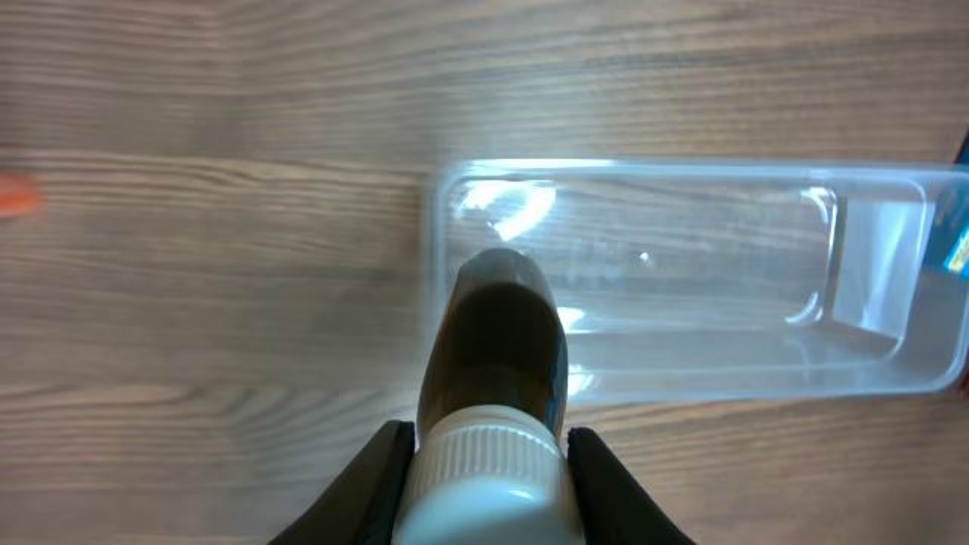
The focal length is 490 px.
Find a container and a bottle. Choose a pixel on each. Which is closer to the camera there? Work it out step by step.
Container: pixel (745, 286), depth ≈ 37.7 cm
Bottle: pixel (489, 494), depth ≈ 7.2 cm
Compare the depths: 7.2 < 37.7
Closer to the camera: bottle
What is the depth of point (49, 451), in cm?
34.8
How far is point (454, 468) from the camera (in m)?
0.07
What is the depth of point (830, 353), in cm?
39.4
